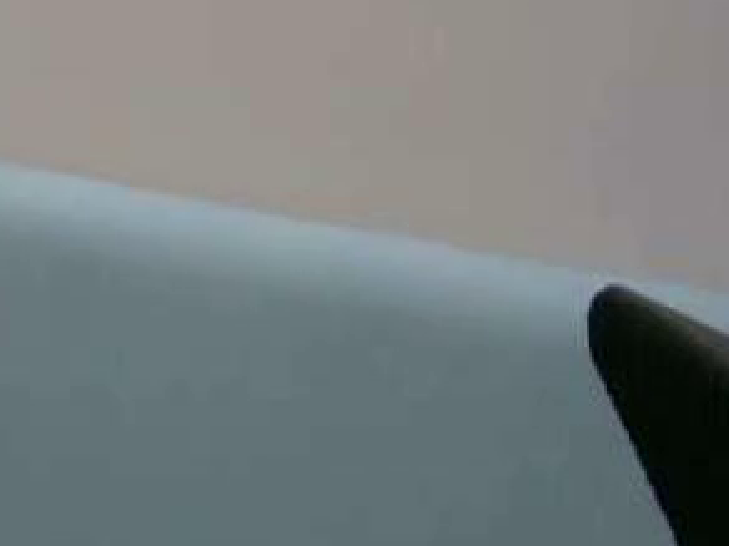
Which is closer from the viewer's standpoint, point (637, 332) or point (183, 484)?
point (637, 332)

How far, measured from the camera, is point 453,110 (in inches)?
28.78

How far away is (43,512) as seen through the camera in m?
0.693

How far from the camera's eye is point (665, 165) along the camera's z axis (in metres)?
0.726

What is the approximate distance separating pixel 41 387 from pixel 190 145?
217 mm

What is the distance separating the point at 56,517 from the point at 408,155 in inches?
15.69

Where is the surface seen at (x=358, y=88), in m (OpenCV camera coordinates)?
(-0.009, -0.122, 0.733)

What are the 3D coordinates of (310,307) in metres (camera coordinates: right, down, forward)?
(-0.045, 0.021, 0.660)

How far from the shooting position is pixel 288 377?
66.6 centimetres

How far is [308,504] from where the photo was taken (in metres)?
0.674

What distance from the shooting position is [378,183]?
0.739 meters

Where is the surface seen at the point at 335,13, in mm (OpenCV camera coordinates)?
(-28, -171, 728)

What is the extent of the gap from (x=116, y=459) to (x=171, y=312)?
4.46 inches

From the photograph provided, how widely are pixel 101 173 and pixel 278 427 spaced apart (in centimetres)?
26.1

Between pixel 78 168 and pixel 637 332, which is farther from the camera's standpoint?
pixel 78 168

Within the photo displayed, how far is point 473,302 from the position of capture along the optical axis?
65.6 centimetres

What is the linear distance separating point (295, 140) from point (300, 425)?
0.198 meters

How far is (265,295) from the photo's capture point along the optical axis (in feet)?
2.173

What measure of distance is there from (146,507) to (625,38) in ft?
1.634

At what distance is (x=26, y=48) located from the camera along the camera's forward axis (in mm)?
748

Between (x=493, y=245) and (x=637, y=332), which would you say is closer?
(x=637, y=332)
